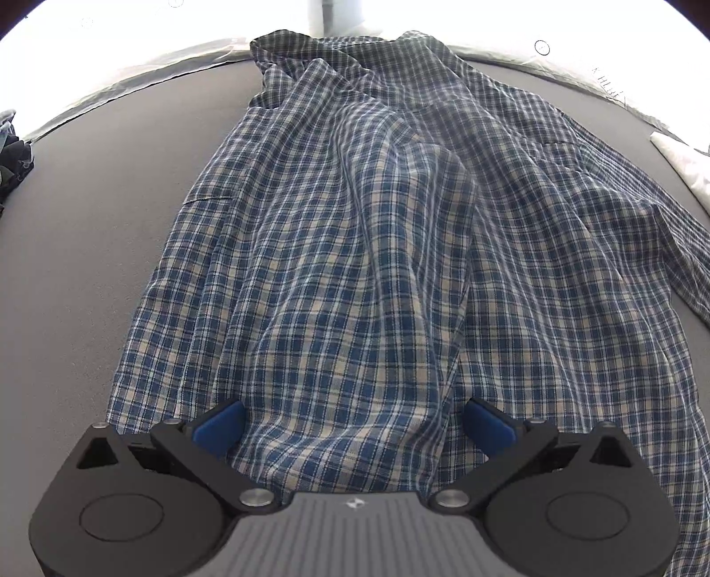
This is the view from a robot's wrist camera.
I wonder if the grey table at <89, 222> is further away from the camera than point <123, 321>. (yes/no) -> yes
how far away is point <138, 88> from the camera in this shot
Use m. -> 0.369 meters
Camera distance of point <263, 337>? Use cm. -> 14.6 centimeters
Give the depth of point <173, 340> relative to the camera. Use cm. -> 14.8 centimeters
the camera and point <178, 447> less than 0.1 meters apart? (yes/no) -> yes
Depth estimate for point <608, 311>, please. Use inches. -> 5.8 inches
